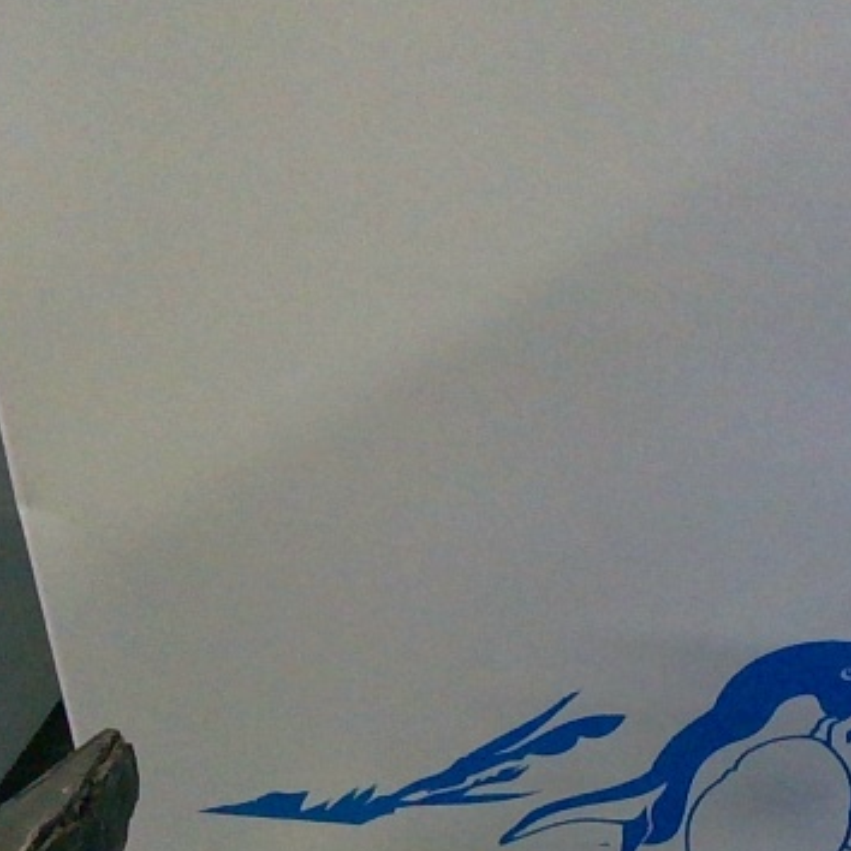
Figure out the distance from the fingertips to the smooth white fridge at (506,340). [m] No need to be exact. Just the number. 0.11
